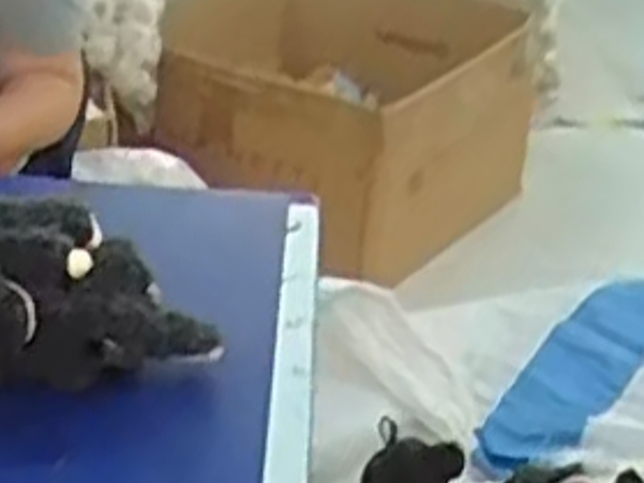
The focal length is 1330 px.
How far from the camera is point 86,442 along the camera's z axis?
58.2cm

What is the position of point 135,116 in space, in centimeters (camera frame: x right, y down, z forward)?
(-24.3, -16.2, 172.6)

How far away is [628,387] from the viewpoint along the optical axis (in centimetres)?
152.6

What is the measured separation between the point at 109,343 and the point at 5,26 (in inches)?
26.28

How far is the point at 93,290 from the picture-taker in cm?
60.7

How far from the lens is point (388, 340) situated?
58.48 inches

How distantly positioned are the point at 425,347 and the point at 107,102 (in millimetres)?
513

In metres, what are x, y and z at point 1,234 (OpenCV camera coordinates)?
(-0.146, -0.003, 0.596)

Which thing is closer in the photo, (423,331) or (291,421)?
(291,421)

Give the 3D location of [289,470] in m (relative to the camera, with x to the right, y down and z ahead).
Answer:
(-0.014, 0.101, 0.586)

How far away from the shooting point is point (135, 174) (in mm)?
1539

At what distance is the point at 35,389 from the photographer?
1.966 feet

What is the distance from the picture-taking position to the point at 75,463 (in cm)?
56.8

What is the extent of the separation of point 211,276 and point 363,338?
769mm

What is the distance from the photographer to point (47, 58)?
47.26 inches

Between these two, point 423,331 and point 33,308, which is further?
point 423,331

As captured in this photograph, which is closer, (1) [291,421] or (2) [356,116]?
(1) [291,421]

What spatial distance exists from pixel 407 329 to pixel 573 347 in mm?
223

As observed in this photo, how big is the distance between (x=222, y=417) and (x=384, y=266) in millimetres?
1253

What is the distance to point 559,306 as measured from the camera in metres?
1.568

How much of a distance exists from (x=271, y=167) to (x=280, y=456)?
117.4 centimetres
